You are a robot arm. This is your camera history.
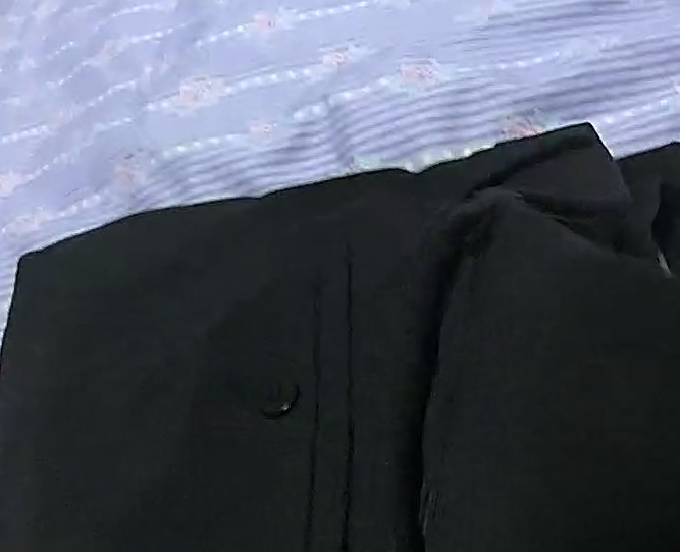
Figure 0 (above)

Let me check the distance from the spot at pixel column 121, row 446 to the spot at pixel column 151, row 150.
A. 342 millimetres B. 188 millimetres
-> B
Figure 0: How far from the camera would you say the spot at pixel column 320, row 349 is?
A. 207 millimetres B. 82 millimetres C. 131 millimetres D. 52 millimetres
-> A
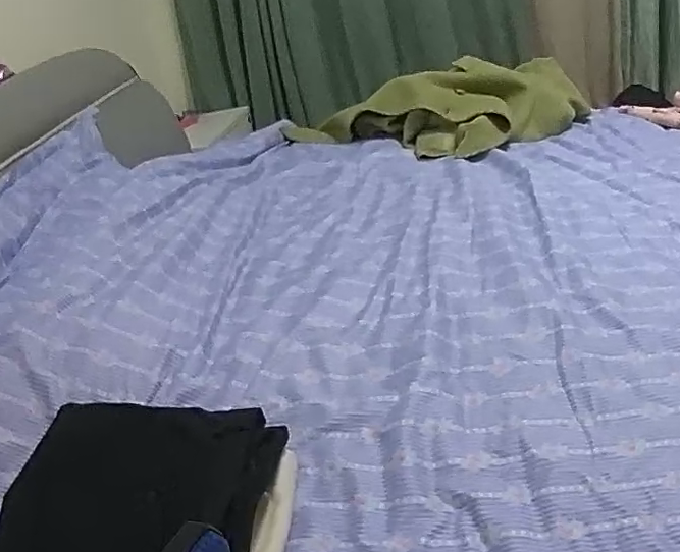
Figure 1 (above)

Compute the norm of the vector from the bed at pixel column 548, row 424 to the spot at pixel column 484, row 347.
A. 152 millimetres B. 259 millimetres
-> A
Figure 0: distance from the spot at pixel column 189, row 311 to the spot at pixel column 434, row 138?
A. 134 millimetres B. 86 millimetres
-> A
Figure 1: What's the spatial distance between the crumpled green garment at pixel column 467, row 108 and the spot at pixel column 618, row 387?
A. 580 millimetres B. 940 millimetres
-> B
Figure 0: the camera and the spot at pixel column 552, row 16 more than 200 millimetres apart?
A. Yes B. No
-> A
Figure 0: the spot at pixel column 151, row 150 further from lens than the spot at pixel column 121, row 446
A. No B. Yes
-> B
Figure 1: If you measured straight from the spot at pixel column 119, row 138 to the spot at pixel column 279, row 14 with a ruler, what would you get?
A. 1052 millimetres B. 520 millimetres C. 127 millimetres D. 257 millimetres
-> A
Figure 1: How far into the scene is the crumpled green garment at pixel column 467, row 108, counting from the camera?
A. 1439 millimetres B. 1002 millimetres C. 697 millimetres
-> A
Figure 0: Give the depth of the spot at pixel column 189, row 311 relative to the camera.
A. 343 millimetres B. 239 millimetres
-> B
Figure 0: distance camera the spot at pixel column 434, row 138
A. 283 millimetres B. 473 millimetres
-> A
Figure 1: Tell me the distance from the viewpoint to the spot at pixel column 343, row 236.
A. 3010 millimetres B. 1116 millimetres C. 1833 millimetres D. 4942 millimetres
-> B
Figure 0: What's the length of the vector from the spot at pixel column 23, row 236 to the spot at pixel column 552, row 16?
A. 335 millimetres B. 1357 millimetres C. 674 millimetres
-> A
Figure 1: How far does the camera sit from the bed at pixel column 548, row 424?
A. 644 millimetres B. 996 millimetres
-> A
